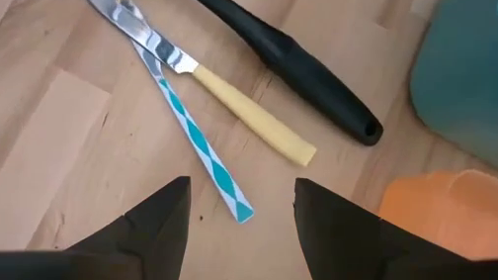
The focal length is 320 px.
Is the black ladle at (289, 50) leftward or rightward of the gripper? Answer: right
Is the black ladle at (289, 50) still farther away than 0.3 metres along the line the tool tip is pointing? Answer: Nope.
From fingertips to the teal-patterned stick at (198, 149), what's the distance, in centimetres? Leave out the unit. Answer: 12.7
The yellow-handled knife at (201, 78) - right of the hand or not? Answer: Nope.
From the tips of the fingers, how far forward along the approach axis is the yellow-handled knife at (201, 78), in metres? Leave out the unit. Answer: 0.143
